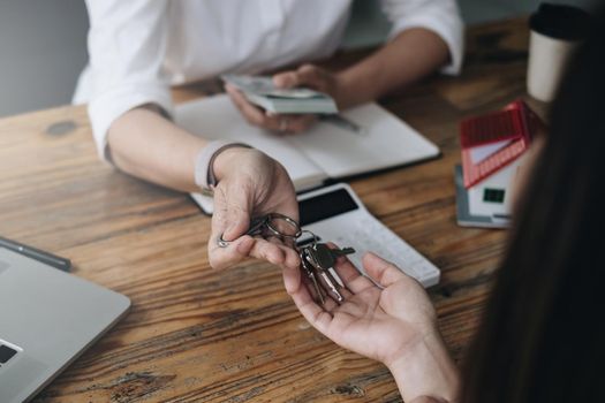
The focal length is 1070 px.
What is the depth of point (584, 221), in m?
0.587
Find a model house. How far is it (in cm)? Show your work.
Position in the image: (494, 158)
Endpoints: (479, 215), (509, 104)
Size in pixels = sqrt((509 - 479)^2 + (215 - 104)^2) = 115 px
Physical size: about 10.5 cm
Distance = focal length * physical size / size in pixels = 1070 * 10.5 / 115 = 97.7 cm
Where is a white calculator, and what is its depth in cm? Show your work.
Position in the image: (360, 232)
Endpoints: (299, 196), (438, 279)
Size in pixels = sqrt((438 - 299)^2 + (279 - 196)^2) = 162 px
Physical size: about 14.3 cm
Distance = focal length * physical size / size in pixels = 1070 * 14.3 / 162 = 94.5 cm
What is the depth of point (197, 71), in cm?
121.1
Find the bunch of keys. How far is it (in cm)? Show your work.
Position in the image: (308, 255)
Endpoints: (256, 218), (345, 286)
Size in pixels = sqrt((345 - 256)^2 + (286 - 218)^2) = 112 px
Physical size: about 8.9 cm
Distance = focal length * physical size / size in pixels = 1070 * 8.9 / 112 = 85.0 cm
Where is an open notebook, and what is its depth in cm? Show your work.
Position in the image: (314, 143)
Endpoints: (178, 122), (438, 152)
Size in pixels = sqrt((438 - 178)^2 + (152 - 122)^2) = 262 px
Physical size: about 26.4 cm
Distance = focal length * physical size / size in pixels = 1070 * 26.4 / 262 = 107.8 cm
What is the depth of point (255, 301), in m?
0.878
